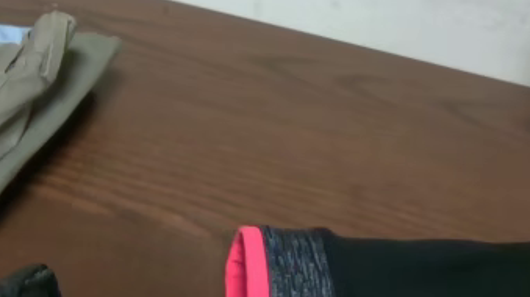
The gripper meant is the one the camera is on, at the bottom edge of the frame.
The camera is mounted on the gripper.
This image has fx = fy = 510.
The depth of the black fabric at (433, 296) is 12.3 inches.
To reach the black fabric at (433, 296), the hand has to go right.
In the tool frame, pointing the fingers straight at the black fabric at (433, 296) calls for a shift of 3.2 inches right and 6.6 inches down.
